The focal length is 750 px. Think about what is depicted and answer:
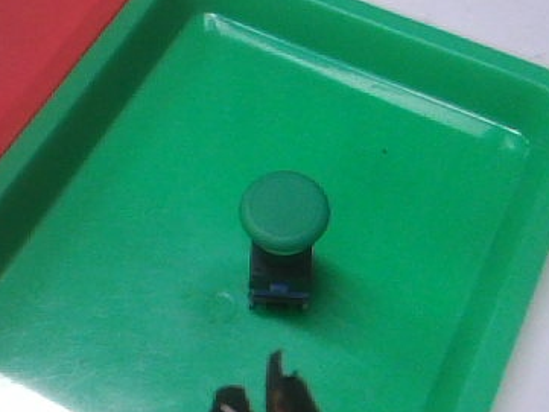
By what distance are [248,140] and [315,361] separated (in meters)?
0.133

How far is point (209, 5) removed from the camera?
46.4 cm

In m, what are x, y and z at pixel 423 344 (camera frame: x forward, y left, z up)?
(0.361, -0.072, -0.067)

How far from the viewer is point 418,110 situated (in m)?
0.434

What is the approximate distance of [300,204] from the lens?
31.4cm

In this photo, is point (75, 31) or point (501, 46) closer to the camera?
point (75, 31)

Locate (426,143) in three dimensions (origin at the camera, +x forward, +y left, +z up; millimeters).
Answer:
(423, -85, 35)

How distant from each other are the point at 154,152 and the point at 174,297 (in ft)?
0.291

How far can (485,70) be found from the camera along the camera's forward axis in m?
0.414

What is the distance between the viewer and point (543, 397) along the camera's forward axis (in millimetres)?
352

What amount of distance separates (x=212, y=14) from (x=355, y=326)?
218 millimetres

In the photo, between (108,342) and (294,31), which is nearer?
(108,342)

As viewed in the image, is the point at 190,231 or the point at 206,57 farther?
the point at 206,57

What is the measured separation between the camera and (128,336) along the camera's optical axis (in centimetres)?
35.9

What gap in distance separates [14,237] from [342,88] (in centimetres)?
20.2

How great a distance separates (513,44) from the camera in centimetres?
46.3

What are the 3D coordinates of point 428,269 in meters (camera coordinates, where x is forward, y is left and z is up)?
(0.382, -0.078, -0.033)

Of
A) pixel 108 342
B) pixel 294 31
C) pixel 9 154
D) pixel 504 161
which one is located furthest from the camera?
pixel 294 31

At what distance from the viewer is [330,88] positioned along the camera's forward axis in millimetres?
441

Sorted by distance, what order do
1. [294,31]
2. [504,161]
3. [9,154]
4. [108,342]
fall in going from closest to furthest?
[108,342]
[9,154]
[504,161]
[294,31]

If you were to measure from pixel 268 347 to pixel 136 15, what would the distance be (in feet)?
0.682

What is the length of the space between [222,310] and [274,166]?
0.090 meters

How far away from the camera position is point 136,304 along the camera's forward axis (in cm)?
36.8
